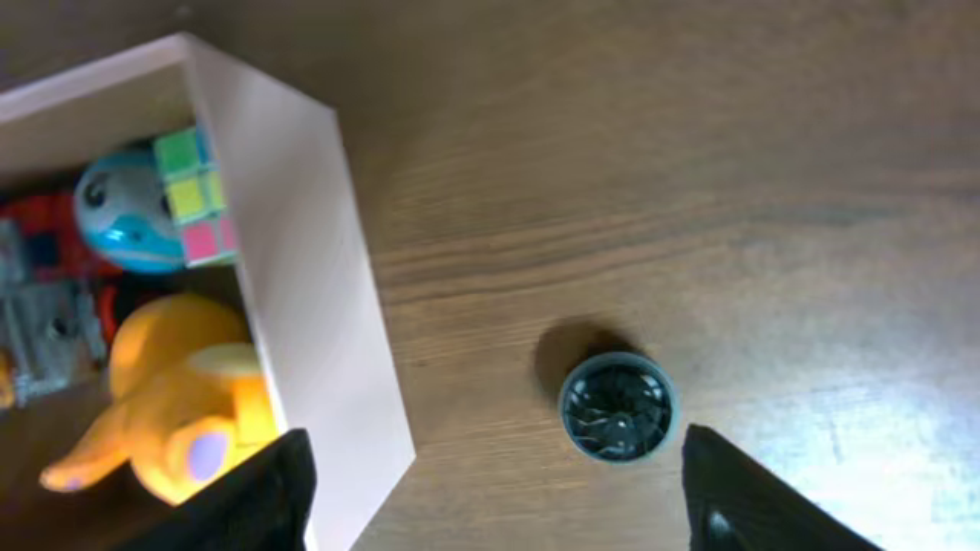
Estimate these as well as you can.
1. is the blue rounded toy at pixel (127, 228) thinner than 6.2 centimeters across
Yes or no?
yes
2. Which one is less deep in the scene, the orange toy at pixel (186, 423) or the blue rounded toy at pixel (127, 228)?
orange toy
